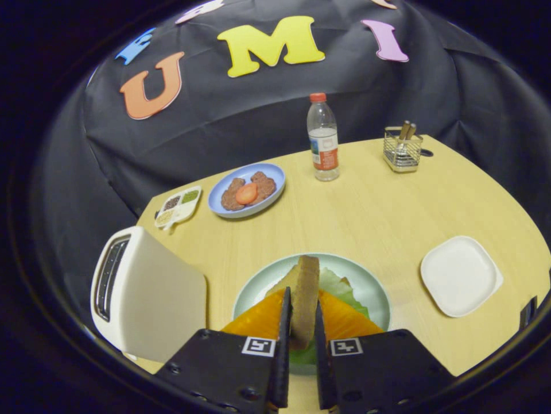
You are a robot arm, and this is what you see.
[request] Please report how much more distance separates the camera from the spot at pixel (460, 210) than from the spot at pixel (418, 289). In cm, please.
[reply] 5.7
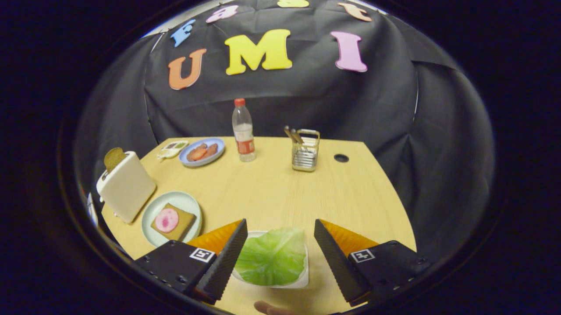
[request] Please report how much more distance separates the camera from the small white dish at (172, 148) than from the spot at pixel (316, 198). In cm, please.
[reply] 21.2
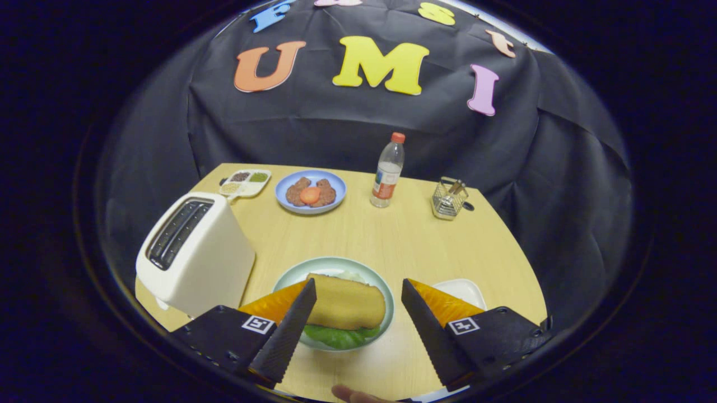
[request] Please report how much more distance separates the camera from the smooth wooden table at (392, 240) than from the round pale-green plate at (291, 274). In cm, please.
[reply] 13.5
